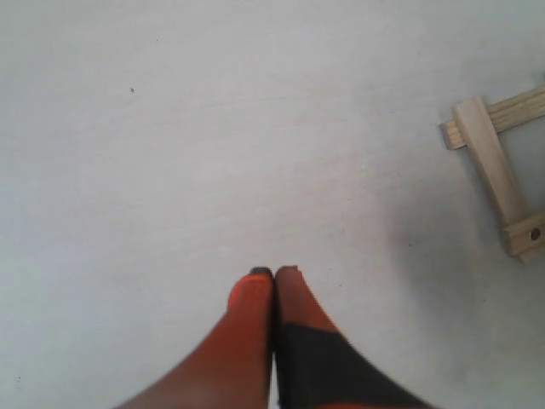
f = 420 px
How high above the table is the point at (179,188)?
Approx. 0.0 centimetres
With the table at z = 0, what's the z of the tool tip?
Approx. 12.8 centimetres
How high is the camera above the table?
Approx. 24.8 centimetres
